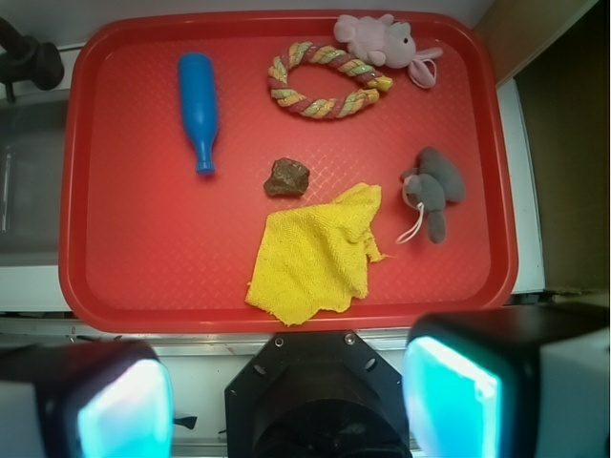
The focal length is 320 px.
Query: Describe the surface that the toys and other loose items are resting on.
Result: They are resting on a red tray with rounded corners and a raised rim.
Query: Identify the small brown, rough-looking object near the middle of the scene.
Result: It looks like a small brown rock.
Query: Where along the depth axis is the yellow cloth at <319, 253>, counting from the camera (inches)?
Result: The z-distance from the camera to the yellow cloth at <319, 253> is 10.9 in.
Query: What's the distance to the red tray at <134, 278> from the camera position (inches)?
Result: The distance from the camera to the red tray at <134, 278> comes out to 11.3 in.
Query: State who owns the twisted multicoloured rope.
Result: Can't tell from the photo.
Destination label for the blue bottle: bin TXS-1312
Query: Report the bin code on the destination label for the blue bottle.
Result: TXS-1312
